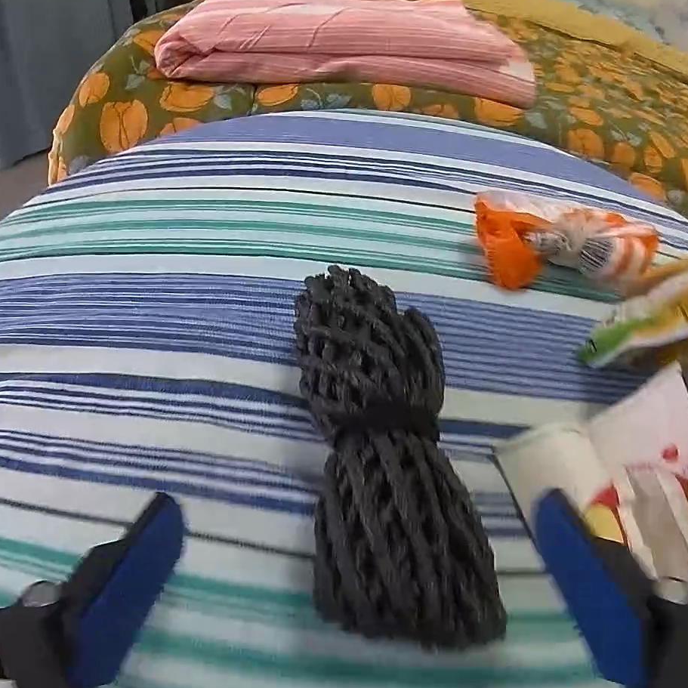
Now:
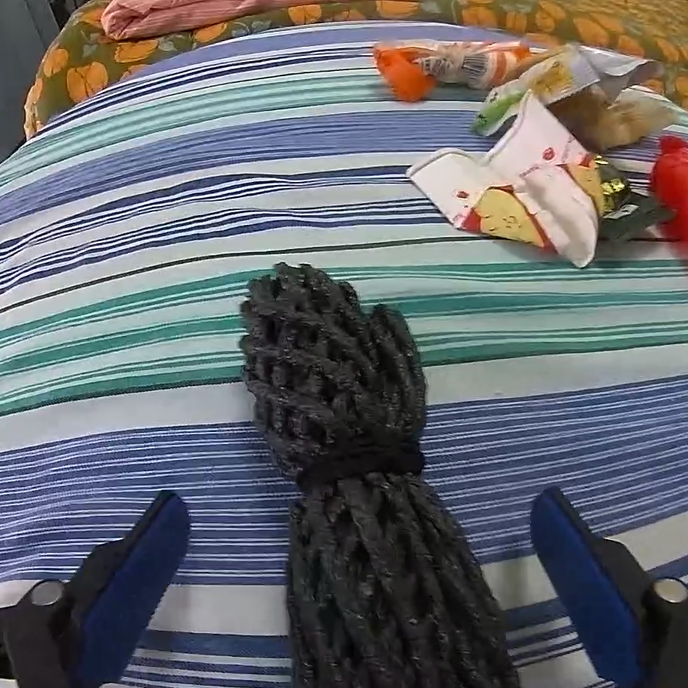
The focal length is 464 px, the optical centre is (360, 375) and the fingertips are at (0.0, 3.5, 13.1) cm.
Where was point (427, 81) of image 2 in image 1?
[535, 263]
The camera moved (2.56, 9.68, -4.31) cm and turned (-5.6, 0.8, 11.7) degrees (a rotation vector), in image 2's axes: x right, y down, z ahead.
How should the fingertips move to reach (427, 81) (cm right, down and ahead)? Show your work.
Match in image 1: (535, 263)
Lens distortion: too large to triangulate
Estimated depth ≈ 25.1 cm
Right of the camera ≈ 4.3 cm
Down from the camera ≈ -18.8 cm
Offset = (right, down, depth) − fingertips = (4.3, -18.8, 25.1) − (0.0, 3.5, 13.1) = (4.3, -22.3, 12.0) cm
Between the fingers? no
